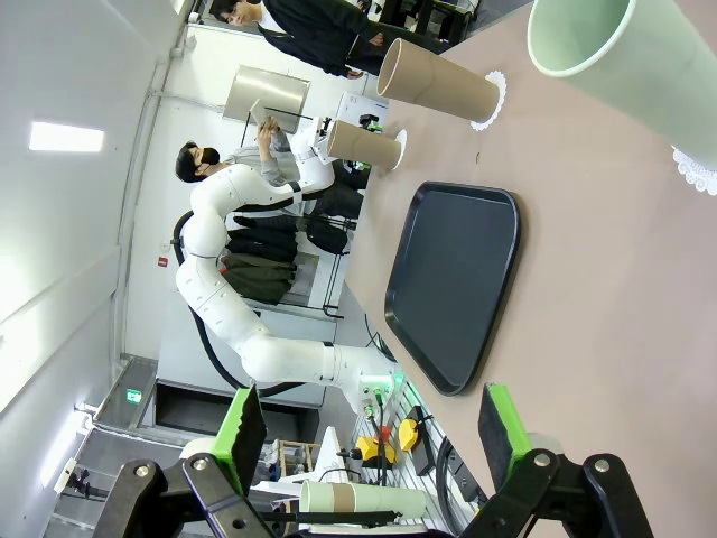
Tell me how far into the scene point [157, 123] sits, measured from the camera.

365.5 cm.

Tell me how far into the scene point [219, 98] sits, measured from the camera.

376.1 cm.

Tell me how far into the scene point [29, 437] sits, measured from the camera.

220.6 cm.

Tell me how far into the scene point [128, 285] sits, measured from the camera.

401.0 cm.

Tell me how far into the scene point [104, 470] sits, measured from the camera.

273.3 cm.

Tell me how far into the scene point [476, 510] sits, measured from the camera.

59.5 cm.

